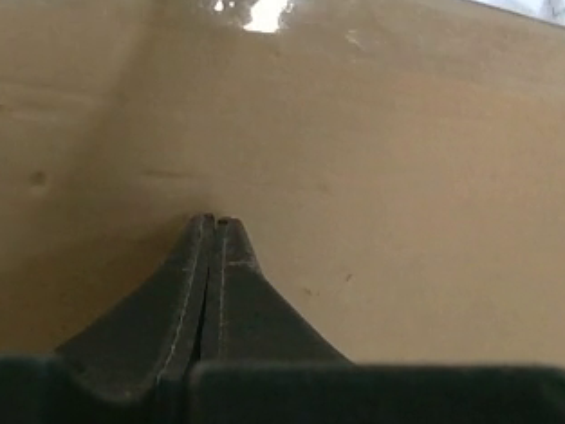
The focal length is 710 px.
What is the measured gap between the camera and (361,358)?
17.7 centimetres

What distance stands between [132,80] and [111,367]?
0.083 m

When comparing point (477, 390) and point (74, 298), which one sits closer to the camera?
point (477, 390)

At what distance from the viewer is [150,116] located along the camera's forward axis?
0.147 m

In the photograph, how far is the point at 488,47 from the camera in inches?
7.84

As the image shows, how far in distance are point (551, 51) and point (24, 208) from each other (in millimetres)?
159

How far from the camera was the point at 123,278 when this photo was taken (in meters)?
0.146

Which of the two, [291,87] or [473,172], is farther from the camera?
[473,172]

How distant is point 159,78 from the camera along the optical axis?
0.147 m

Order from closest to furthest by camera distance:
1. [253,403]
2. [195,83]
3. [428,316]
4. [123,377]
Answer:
[253,403], [123,377], [195,83], [428,316]

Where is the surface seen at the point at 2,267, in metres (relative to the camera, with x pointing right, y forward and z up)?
(-0.053, 0.132, -0.010)

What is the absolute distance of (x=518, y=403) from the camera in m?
0.033

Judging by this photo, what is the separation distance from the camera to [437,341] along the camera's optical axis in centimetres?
19.0

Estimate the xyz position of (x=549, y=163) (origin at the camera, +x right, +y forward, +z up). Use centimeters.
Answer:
(7.8, 21.1, 1.5)

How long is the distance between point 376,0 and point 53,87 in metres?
0.086

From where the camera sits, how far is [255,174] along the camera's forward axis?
160 millimetres

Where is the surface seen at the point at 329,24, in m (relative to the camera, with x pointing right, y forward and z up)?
(0.011, 0.170, 0.046)

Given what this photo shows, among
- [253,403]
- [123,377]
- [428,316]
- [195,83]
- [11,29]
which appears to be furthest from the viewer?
[428,316]

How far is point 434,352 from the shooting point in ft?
0.621

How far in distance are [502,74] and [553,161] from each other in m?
0.031

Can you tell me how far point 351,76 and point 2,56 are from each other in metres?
0.083

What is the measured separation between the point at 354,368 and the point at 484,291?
0.568 feet

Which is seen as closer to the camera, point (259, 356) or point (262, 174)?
point (259, 356)
